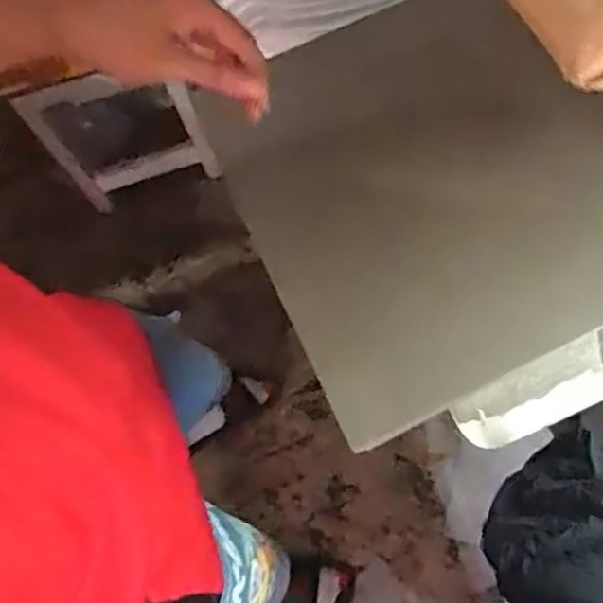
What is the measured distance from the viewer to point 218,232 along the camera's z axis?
163.3 centimetres

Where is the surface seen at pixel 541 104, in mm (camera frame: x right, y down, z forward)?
(216, -177, 575)

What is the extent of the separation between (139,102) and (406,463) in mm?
1090

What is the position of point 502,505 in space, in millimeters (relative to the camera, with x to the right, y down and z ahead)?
(175, 176, 578)

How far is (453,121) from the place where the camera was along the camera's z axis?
59.5cm

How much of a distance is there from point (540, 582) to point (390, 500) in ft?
2.70

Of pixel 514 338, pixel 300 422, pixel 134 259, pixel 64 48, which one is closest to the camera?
pixel 64 48

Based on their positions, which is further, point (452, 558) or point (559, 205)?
point (452, 558)

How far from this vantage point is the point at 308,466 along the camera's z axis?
1.39m

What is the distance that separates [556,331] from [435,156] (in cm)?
18.7

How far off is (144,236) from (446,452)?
860mm

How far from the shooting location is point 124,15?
0.43 meters

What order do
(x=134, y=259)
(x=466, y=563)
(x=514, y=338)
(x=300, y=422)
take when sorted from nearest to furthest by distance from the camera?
(x=514, y=338) → (x=466, y=563) → (x=300, y=422) → (x=134, y=259)

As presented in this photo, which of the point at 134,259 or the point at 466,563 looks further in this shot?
the point at 134,259

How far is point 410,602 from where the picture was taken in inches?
50.33

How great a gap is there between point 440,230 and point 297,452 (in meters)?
0.91

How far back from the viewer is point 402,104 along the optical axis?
0.62 metres

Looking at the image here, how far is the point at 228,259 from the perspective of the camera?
160.1cm

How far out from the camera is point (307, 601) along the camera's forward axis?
130.0 centimetres

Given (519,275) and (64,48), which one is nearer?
(64,48)

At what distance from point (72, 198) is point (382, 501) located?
39.22 inches

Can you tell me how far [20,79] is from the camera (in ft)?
4.16

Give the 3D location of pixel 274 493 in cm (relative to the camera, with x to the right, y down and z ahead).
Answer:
(-4.9, 37.6, 136.8)
